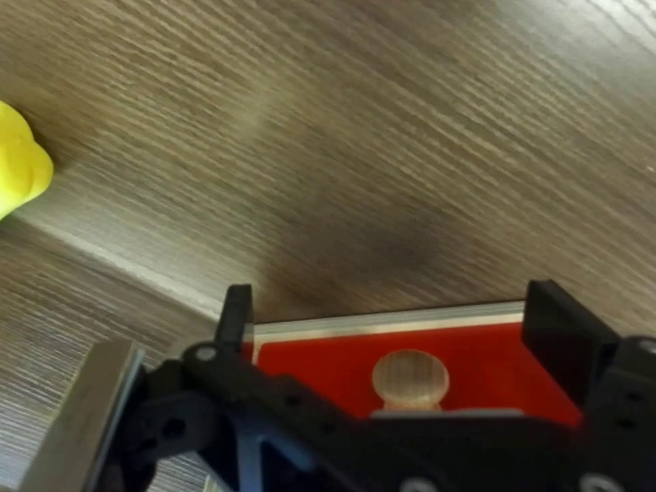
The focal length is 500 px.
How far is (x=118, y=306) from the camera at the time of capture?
22.1 cm

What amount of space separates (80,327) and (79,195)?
66 millimetres

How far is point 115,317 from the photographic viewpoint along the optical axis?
224 millimetres

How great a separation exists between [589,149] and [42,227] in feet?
0.71

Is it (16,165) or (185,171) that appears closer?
(16,165)

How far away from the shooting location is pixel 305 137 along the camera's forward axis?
7.33 inches

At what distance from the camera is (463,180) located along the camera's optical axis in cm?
19.2

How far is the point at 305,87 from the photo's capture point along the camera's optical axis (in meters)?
0.18

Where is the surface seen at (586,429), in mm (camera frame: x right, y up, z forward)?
(42, -30, 84)

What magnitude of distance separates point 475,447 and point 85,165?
173 mm

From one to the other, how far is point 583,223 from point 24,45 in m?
0.22

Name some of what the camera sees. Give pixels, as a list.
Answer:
- wooden knob (411, 378)

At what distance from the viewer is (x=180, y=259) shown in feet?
0.69

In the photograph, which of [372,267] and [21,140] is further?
[372,267]

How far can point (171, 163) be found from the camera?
19.2cm

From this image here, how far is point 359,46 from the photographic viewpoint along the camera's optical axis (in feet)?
0.56

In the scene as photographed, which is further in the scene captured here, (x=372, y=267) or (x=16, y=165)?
(x=372, y=267)

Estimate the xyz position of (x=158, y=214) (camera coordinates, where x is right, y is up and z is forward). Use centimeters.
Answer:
(-6.9, 1.3, 20.1)
